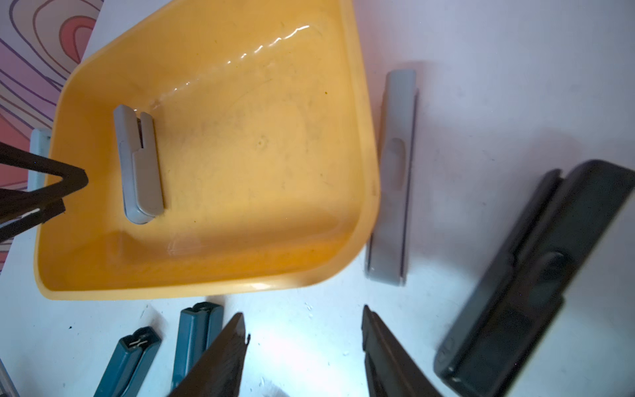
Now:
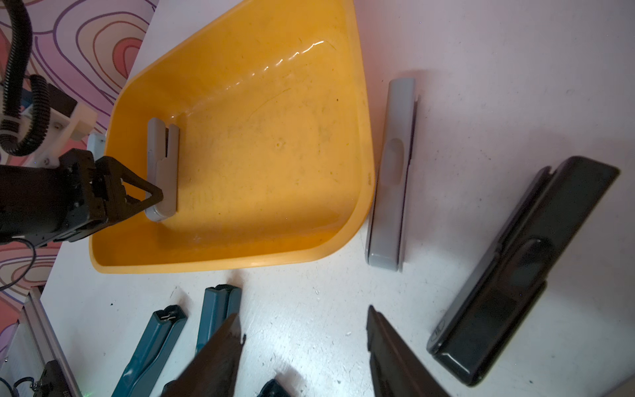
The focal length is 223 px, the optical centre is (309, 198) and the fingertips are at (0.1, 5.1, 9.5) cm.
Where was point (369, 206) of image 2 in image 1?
[374, 221]
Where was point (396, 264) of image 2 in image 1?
[399, 278]
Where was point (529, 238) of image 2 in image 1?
[547, 250]
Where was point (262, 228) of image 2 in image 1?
[245, 238]
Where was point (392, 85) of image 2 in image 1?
[390, 78]
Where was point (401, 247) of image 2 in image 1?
[405, 259]
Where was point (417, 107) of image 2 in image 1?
[417, 102]
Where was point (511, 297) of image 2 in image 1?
[527, 315]
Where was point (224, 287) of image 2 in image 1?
[203, 306]
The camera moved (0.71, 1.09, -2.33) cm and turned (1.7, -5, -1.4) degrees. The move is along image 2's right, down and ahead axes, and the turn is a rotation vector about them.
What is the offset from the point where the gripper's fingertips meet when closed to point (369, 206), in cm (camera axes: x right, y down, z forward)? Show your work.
In image 1: (374, 221)
Lens distortion: small
Without the rotation = (374, 221) rotated by (-1.7, 5, 1.4) degrees = (395, 230)
Parallax in x = 395 - 369 = 26 px
Pixels from centre = 395 - 309 = 86 px
Depth = (focal length · move right - pixels from centre · move ahead) / parallax = (223 · 0.71 - 86 · (-2.33)) / 26 = (158.33 - (-200.38)) / 26 = 358.71 / 26 = 13.8 cm
Right of the camera = (x - centre x) · depth / focal length = (369 - 309) · 13.8 / 223 = 3.7 cm
Down from the camera = (y - centre y) · depth / focal length = (206 - 198) · 13.8 / 223 = 0.5 cm
From the fingertips = (right, down, depth) - fingertips = (3.7, 0.5, 13.8) - (0.1, 5.1, 9.5) = (3.6, -4.6, 4.3) cm
Between the fingers? no
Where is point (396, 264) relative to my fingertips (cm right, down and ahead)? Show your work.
In image 1: (399, 278)
Lens distortion: small
Without the rotation = (399, 278) rotated by (-1.7, 5, 1.4) degrees = (422, 292)
Parallax in y = 292 - 264 = 28 px
Pixels from centre = 292 - 198 = 94 px
Depth = (focal length · move down - pixels from centre · move ahead) / parallax = (223 · 1.09 - 94 · (-2.33)) / 28 = (243.07 - (-219.02)) / 28 = 462.09 / 28 = 16.5 cm
Right of the camera ≈ 6.5 cm
Down from the camera ≈ 4.6 cm
From the fingertips = (right, down, depth) - fingertips = (6.5, 4.6, 16.5) - (0.1, 5.1, 9.5) = (6.4, -0.5, 7.0) cm
Between the fingers? no
